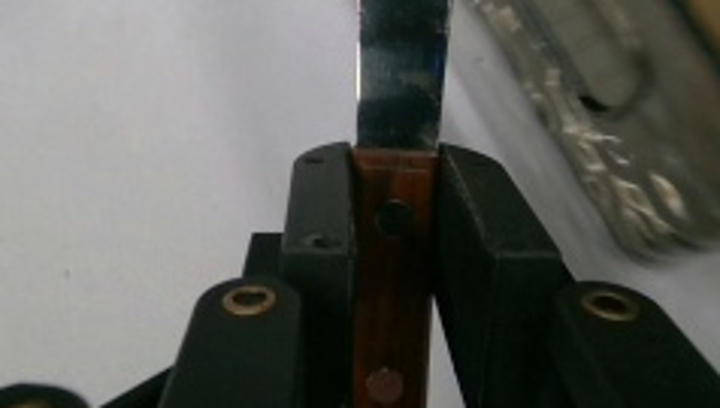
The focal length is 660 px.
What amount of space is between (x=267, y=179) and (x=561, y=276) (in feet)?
0.38

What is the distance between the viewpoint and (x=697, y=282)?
0.17 metres

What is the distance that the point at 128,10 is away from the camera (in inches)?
7.33

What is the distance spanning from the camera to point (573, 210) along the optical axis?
0.559ft

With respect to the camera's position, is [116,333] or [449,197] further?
[116,333]

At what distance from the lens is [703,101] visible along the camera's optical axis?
0.11m

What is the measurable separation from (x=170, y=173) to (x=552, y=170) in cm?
10.1

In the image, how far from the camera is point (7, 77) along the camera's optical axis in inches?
7.23

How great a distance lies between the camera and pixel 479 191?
8.3 centimetres

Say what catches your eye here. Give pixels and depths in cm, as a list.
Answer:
- brown wooden handle (391, 297): 8.9 cm
- bin wall (594, 134): 14.9 cm

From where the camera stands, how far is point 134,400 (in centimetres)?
6.5

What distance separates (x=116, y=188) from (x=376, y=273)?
11.1 cm

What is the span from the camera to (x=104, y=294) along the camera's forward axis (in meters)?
0.17

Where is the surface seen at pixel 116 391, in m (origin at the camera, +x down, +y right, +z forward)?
(0.047, -0.061, 0.166)

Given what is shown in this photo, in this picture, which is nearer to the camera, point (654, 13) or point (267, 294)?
point (267, 294)

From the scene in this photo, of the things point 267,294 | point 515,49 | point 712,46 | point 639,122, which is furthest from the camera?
point 515,49

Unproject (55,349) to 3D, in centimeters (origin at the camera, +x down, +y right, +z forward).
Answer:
(3.7, -7.8, 16.8)

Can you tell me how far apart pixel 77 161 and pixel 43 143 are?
0.01m
